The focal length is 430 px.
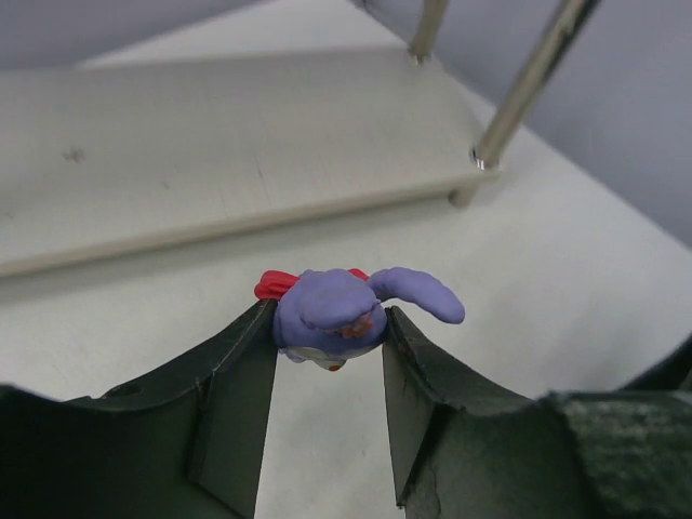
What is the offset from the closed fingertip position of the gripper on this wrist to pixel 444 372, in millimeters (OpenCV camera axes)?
(25, 5, -63)

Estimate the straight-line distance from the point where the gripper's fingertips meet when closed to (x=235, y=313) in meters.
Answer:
0.226

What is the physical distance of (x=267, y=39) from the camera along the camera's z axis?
55.2 cm

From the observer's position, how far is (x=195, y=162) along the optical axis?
350 mm

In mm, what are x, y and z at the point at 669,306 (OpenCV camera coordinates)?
(337, 43, 434)

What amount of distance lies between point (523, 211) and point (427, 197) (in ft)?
0.364

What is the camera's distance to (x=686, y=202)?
502 mm

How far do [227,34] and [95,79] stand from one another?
0.723 ft

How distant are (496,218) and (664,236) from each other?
8.18 inches

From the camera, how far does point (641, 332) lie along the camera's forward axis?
411 mm

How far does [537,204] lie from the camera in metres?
0.478

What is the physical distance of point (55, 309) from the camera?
0.334 metres

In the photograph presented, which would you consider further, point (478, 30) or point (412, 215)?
point (478, 30)

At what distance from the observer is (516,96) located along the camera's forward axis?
0.342 m

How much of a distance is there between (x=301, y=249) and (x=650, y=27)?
433 mm

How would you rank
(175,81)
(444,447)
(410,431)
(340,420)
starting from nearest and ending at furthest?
(444,447) < (410,431) < (340,420) < (175,81)

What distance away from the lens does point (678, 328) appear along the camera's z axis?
0.421m

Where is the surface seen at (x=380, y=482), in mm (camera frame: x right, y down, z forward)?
(27, 159, 308)

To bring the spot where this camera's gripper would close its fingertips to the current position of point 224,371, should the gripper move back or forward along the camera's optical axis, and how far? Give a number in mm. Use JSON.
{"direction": "back", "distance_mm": 65}

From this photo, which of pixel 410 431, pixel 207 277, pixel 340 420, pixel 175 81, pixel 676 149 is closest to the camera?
pixel 410 431

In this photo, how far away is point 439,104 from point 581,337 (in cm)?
26.9

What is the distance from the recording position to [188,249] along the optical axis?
0.381 m

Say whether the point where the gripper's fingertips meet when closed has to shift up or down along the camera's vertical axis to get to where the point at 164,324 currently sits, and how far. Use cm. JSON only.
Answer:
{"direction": "down", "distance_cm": 3.2}

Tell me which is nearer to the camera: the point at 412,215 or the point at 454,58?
the point at 412,215

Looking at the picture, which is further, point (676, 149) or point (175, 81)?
point (676, 149)

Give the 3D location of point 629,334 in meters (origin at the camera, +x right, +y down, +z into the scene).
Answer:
(0.278, 0.068, 0.408)

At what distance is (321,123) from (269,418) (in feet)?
0.855
